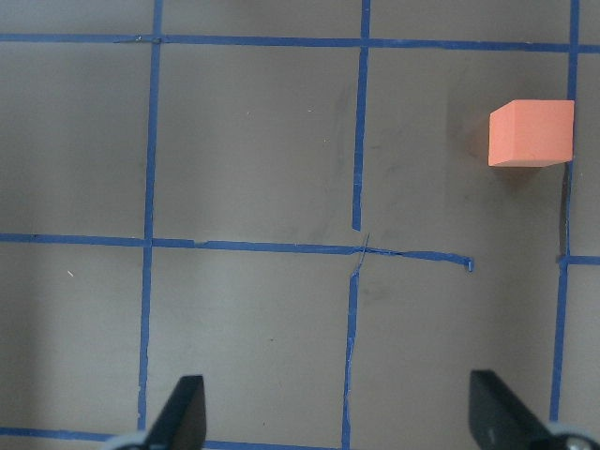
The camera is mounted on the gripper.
by how far is the orange block above or below the gripper axis in the wrist cam image
Up 4.9 inches
In the direction the gripper is pointing, how far off is the orange block?
Roughly 11.5 inches
Am I to the right of the orange block, meaning I should slide left?
No
